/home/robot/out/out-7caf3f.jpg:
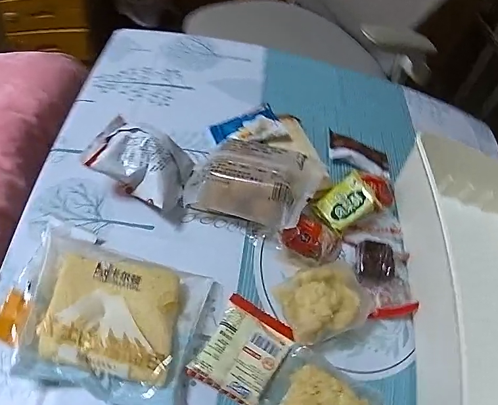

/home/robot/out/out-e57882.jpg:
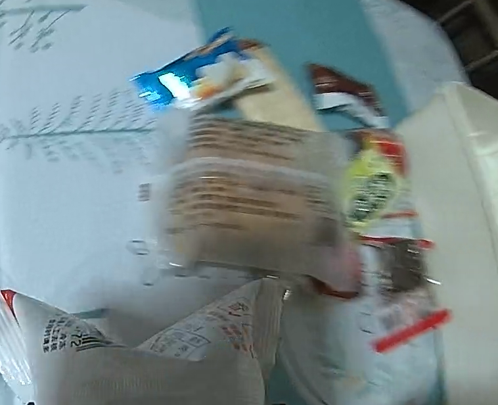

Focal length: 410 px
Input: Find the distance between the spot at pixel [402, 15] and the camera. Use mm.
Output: 498
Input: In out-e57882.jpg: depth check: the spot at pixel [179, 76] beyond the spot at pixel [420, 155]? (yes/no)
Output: No
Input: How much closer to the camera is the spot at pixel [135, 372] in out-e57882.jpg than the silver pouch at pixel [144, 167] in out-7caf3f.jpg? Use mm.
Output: 288
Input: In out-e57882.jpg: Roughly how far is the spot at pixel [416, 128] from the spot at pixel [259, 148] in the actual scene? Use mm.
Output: 188
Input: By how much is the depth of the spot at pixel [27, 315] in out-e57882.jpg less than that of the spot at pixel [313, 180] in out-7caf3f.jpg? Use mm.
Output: 310
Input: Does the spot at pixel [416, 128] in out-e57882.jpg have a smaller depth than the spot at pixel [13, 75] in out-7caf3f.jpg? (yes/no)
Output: Yes
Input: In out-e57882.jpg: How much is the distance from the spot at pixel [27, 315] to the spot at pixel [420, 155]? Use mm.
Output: 325
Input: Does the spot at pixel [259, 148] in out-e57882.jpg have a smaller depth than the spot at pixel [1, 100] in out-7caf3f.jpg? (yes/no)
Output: Yes
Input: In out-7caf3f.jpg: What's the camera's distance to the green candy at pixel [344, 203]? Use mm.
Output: 420
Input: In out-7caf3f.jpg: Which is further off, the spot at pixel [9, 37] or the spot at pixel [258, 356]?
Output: spot at pixel [9, 37]
